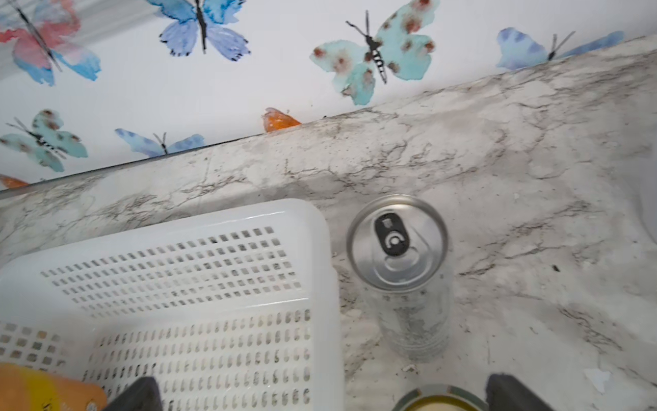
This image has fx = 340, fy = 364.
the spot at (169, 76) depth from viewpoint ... 44.9 cm
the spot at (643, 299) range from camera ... 26.3 cm
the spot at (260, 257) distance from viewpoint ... 29.9 cm
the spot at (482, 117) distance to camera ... 39.6 cm
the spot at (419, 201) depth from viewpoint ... 19.0 cm
